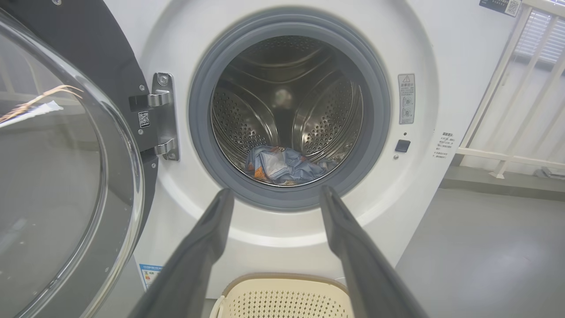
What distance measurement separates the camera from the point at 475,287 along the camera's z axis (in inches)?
25.19

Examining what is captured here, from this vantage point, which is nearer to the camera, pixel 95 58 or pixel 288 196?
pixel 95 58

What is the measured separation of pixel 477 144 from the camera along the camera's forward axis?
1.292 m

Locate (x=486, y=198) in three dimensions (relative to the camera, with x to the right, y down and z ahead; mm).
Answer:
(1151, 247, 1167)

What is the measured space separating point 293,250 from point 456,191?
1.208 m

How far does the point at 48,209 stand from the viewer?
181 mm

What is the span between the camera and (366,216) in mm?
427

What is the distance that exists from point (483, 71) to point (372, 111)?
0.166 m

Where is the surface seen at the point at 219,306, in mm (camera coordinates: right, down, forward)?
(-118, 283, 392)

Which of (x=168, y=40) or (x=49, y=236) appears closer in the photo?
(x=49, y=236)

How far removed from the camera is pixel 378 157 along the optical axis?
1.258ft

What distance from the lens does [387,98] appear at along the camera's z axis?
13.02 inches

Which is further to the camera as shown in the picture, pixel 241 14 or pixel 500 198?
pixel 500 198

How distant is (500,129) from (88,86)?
1.776m

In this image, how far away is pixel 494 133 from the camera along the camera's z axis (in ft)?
4.034

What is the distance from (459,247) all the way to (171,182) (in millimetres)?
1018

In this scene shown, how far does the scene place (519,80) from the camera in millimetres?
1035
